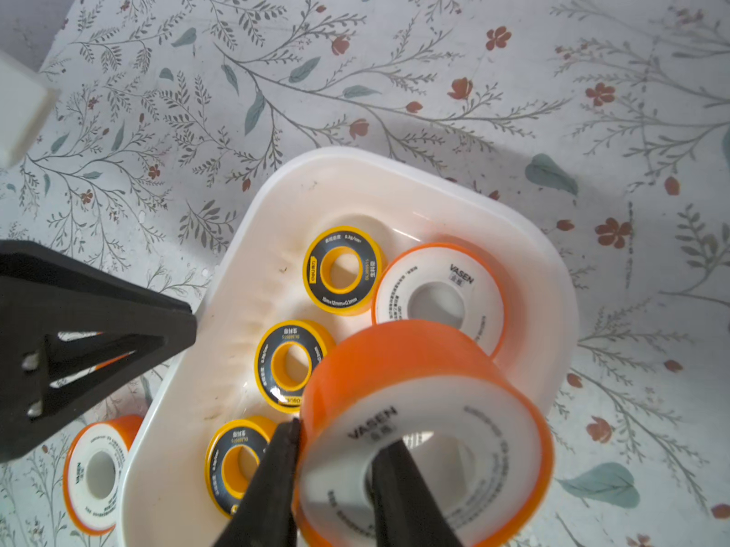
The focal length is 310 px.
[INFO] greater camera distance (the surface at (36, 474), the surface at (232, 425)): The surface at (36, 474)
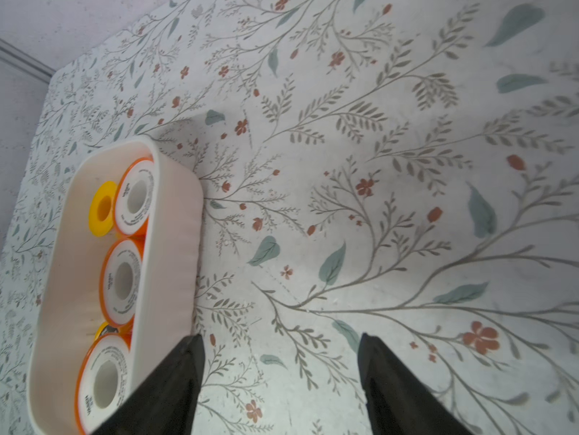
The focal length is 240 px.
[INFO] greater camera distance (the surface at (546, 119), the storage box @ (169, 264)): The storage box @ (169, 264)
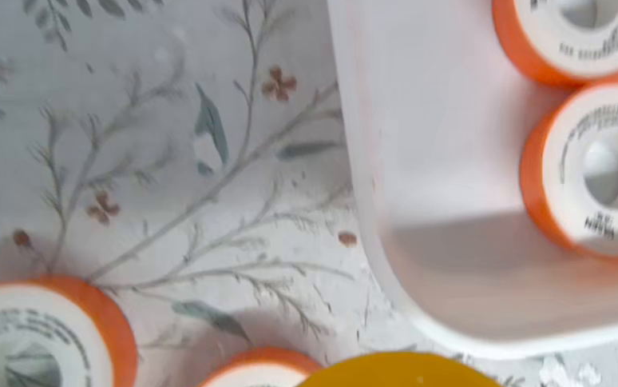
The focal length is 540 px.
[INFO] greater camera distance (the surface at (394, 361), the surface at (53, 81)): The surface at (53, 81)
